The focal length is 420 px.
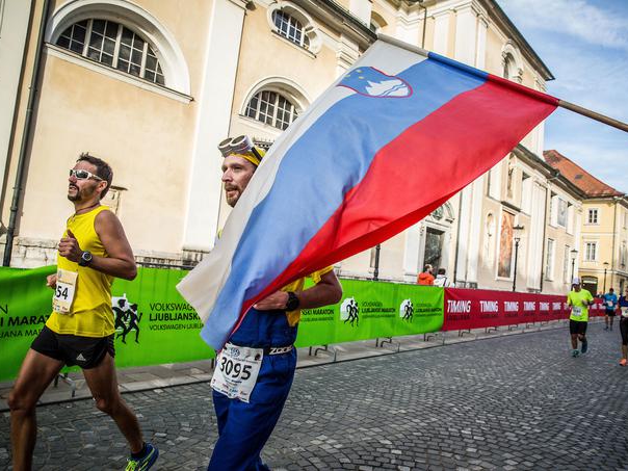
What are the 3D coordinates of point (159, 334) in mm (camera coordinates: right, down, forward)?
(-2059, 1321, 5726)

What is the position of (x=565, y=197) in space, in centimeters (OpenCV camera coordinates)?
(2370, -363, 3895)

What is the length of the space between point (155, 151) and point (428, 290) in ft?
28.1

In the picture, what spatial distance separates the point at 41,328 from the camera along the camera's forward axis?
4.72 meters

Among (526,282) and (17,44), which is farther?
(526,282)

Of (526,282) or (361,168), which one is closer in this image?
(361,168)

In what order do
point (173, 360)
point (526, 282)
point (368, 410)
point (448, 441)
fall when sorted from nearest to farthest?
point (448, 441)
point (368, 410)
point (173, 360)
point (526, 282)

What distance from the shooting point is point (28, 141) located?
9965 mm

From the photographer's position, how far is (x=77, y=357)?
2.70 m

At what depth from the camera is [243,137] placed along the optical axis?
2.35 metres

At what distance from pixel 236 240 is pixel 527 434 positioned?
4270mm

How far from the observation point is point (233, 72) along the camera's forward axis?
45.3 ft

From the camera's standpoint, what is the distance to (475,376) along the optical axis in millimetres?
7173

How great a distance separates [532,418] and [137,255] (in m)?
10.1

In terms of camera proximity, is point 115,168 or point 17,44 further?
point 115,168

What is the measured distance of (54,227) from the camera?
34.0ft

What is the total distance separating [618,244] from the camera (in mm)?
49376

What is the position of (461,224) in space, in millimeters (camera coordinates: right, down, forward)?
(8548, -664, 24179)

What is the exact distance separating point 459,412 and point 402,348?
437 cm

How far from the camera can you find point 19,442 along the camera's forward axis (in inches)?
97.1

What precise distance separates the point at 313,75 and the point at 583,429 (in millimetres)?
15197

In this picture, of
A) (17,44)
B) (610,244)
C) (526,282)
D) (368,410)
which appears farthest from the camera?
(610,244)

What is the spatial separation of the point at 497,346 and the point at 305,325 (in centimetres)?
638
